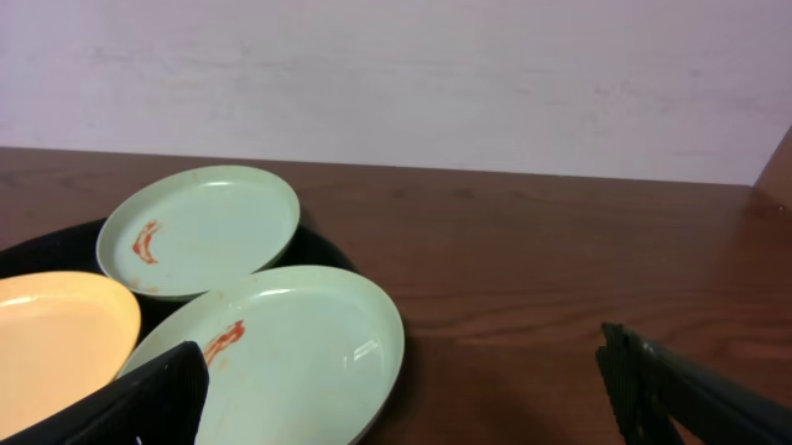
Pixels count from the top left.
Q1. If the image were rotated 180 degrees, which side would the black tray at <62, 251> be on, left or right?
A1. right

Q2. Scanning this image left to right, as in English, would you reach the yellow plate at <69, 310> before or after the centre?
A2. before

